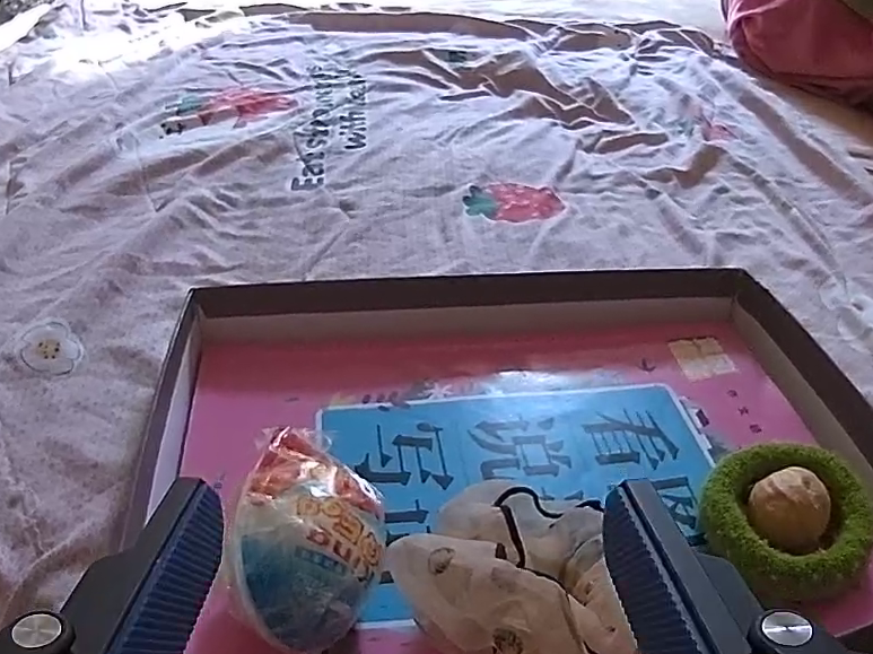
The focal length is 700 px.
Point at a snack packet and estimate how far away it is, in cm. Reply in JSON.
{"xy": [302, 550], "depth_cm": 18.7}
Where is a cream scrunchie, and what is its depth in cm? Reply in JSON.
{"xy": [522, 595], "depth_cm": 14.9}
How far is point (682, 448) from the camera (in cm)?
28.8
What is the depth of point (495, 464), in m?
0.280
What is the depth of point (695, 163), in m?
0.555
